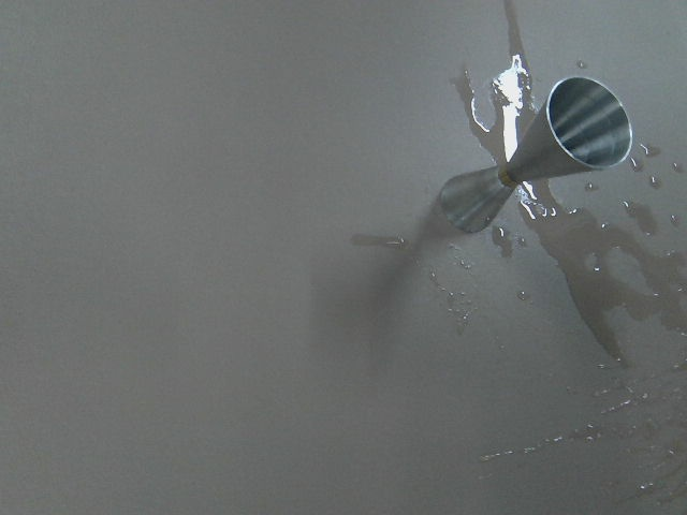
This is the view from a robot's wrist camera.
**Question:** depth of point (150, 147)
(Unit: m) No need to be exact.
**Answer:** 0.30 metres.

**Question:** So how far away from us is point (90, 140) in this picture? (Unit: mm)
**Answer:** 288 millimetres.

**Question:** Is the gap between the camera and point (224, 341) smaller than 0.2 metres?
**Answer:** Nope.

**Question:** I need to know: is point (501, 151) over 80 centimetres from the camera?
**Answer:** Nope.

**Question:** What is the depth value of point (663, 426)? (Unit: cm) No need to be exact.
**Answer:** 33 centimetres.

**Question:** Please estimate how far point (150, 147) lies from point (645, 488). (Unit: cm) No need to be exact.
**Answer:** 38 centimetres.

